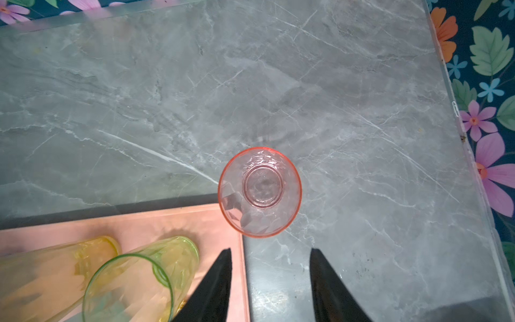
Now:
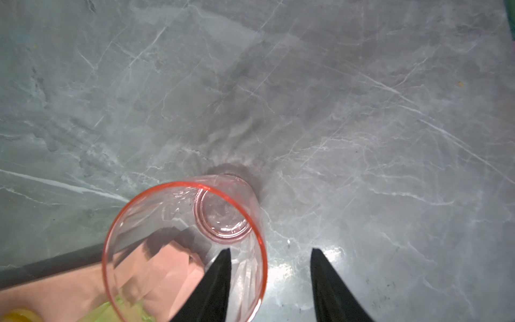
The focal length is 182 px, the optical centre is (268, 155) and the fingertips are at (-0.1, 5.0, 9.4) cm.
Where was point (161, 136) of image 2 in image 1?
[227, 133]
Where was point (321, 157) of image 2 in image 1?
[329, 162]
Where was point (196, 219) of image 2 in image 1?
[242, 190]
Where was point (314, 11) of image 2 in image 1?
[333, 74]
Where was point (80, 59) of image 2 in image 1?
[187, 80]
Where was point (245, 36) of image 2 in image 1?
[289, 82]
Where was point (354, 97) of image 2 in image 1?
[352, 127]
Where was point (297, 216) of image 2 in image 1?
[309, 199]
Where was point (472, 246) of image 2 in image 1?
[427, 239]
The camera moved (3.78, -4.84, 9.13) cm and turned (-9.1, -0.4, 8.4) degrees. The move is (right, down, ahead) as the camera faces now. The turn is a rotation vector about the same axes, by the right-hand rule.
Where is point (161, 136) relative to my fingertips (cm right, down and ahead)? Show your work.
In image 1: (227, 133)
Lens distortion: small
Without the rotation = (227, 133) rotated by (9.1, 0.4, -8.4) degrees = (222, 109)
Parallax in x = 222 - 161 = 61 px
Pixels from centre = 222 - 268 = -46 px
Depth = (focal length * move right - pixels from centre * move ahead) / parallax = (182 * 3.78 - (-46) * 9.13) / 61 = (687.96 - (-419.98)) / 61 = 1107.94 / 61 = 18.2 cm
Right of the camera ~ -10.9 cm
Down from the camera ~ -1.8 cm
Offset = (right, down, depth) - fingertips = (-10.9, -1.8, 18.2) - (-0.1, 5.0, 9.4) = (-10.8, -6.8, 8.8) cm
Would the fingertips close on that exact spot? no
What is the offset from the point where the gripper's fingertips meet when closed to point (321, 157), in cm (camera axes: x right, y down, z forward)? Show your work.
In image 1: (329, 162)
Lens distortion: small
Without the rotation = (329, 162) rotated by (9.1, 0.4, -8.4) degrees = (329, 124)
Parallax in y = 124 - 157 = -33 px
Pixels from centre = 124 - 155 = -31 px
Depth = (focal length * move down - pixels from centre * move ahead) / parallax = (182 * (-4.84) - (-31) * 9.13) / (-33) = (-880.88 - (-283.03)) / (-33) = -597.85 / (-33) = 18.1 cm
Right of the camera = (x - centre x) * depth / focal length = (321 - 268) * 18.1 / 182 = 5.3 cm
Down from the camera = (y - centre y) * depth / focal length = (157 - 155) * 18.1 / 182 = 0.2 cm
Offset = (right, down, depth) - fingertips = (5.3, 0.2, 18.1) - (-0.1, 5.0, 9.4) = (5.4, -4.8, 8.7) cm
Would the fingertips close on that exact spot? no
